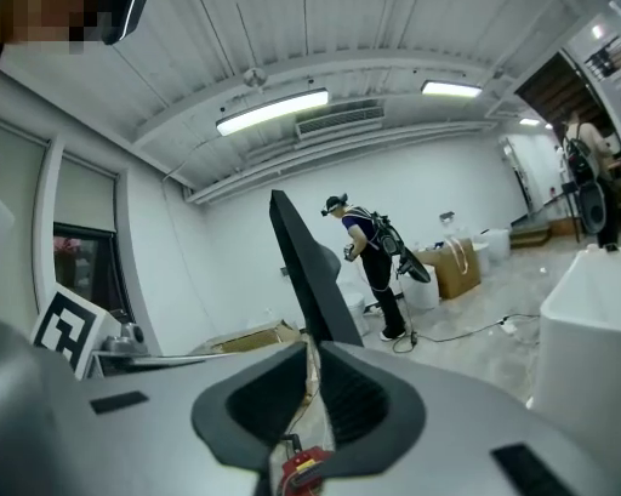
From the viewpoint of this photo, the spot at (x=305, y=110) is 2.0m away.
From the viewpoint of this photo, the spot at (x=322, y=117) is 2.1m away.
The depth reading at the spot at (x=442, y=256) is 1.9m.
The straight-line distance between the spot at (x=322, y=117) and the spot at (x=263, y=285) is 2.5m.
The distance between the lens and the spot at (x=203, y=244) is 2.6m.
